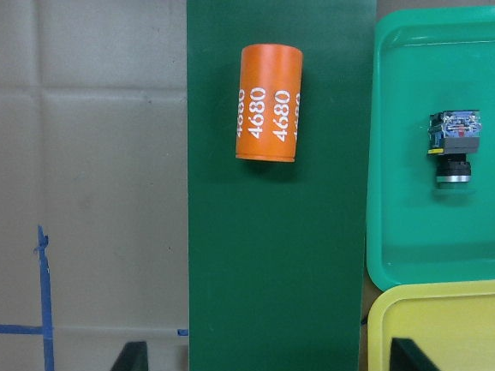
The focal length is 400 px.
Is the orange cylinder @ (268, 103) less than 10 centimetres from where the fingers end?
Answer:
no
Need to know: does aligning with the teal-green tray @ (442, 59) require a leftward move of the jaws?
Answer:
no
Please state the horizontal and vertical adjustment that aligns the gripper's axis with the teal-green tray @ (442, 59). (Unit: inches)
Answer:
right: 7.2, up: 7.0
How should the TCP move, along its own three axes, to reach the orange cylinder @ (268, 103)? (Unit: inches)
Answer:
right: 0.4, up: 4.8, forward: 5.5
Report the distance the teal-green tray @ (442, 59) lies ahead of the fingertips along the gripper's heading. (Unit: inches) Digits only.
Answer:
9.3
